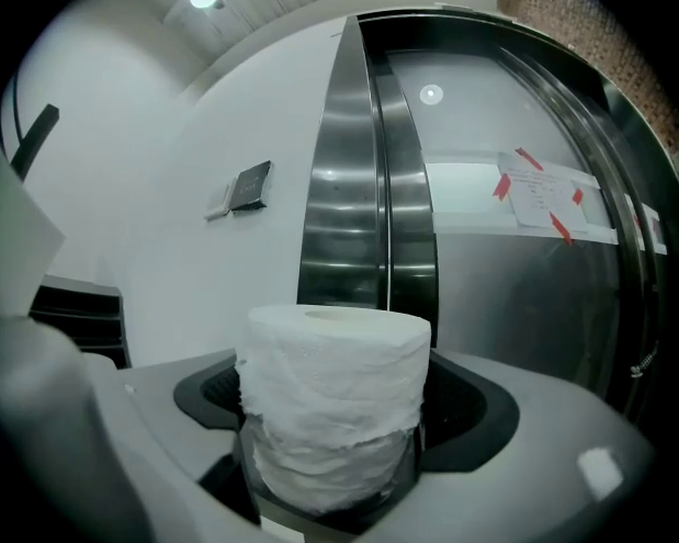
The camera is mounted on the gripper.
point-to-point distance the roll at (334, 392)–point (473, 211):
44.7 cm
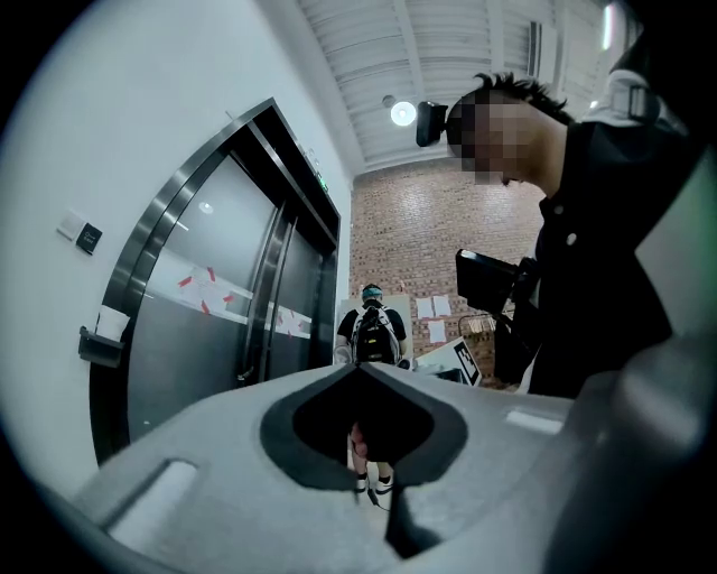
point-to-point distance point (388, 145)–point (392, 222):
267.2 cm
